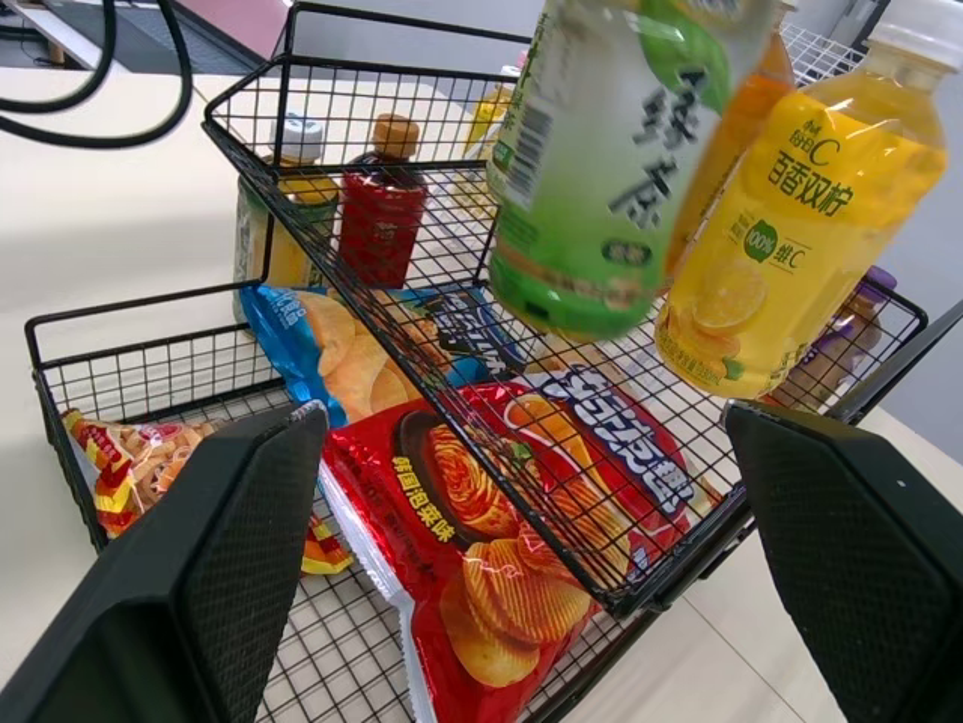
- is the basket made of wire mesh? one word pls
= Yes
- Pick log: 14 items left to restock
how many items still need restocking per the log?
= 14 items
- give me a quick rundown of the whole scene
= A black two-level wire rack sits on a pale tabletop, with drink bottles on the upper level and colourful snack bags on the lower one. Two dark gripper fingers come in from the bottom left and right. A black cable loops in at the top left.
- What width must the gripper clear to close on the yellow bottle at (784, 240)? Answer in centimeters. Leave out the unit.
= 6.0
